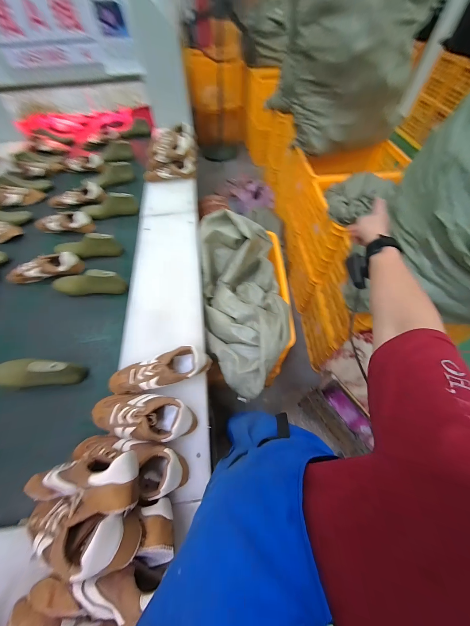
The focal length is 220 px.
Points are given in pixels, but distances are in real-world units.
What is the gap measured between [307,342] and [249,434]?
1.075m

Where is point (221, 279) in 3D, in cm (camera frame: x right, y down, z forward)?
(-5.4, -13.8, 90.5)

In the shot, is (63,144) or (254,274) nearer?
(254,274)

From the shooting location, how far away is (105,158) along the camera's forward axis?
1360 mm

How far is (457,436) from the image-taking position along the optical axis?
0.510 ft

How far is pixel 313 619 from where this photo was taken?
0.121 m

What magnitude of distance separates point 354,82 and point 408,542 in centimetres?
166.8

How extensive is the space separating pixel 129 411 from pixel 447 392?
567 mm

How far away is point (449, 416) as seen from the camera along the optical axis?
0.168 metres

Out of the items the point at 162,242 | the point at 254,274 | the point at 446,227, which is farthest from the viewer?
the point at 254,274

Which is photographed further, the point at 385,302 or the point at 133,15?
the point at 133,15

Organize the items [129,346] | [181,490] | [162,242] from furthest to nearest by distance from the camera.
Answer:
[162,242]
[129,346]
[181,490]

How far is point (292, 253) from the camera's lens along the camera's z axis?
1711 millimetres

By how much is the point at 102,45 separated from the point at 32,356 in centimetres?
166.0

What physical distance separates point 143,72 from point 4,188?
103.7 centimetres

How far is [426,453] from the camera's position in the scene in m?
0.152

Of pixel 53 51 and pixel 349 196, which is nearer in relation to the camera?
pixel 349 196

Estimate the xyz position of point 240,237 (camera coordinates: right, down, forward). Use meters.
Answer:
(0.022, -0.299, 0.867)

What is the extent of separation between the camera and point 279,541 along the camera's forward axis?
6.25 inches

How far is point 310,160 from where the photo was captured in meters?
1.379

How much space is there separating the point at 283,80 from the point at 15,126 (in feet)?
6.143

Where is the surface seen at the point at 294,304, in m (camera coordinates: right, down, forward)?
(0.457, -0.067, 1.674)

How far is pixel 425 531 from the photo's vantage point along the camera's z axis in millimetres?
134
